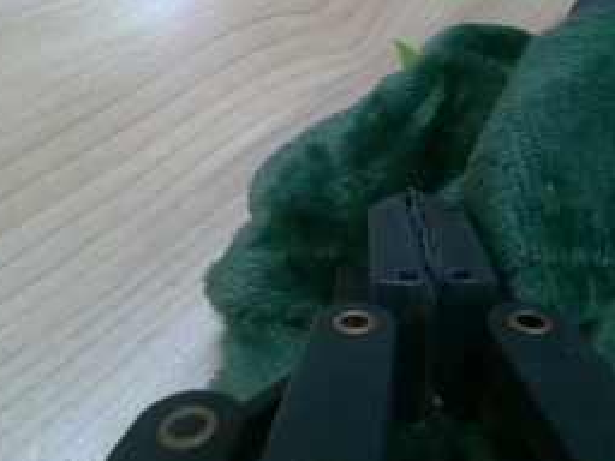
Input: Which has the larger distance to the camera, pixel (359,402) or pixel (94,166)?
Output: Pixel (94,166).
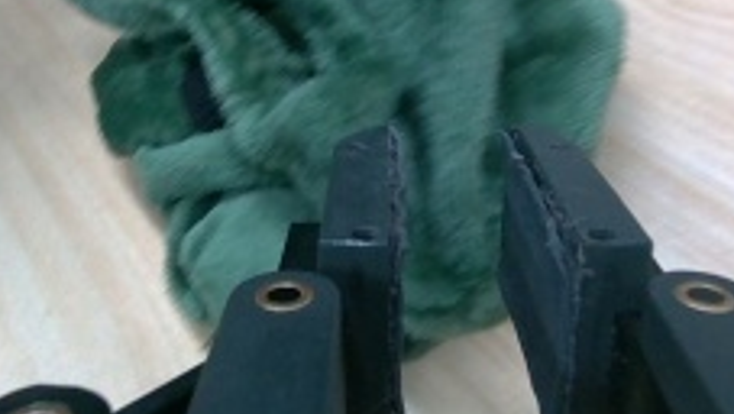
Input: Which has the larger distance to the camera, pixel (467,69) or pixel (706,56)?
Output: Pixel (706,56).
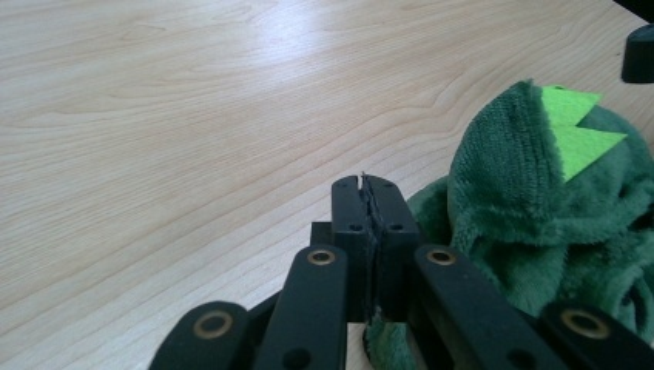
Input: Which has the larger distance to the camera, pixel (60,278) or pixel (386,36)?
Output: Pixel (386,36).
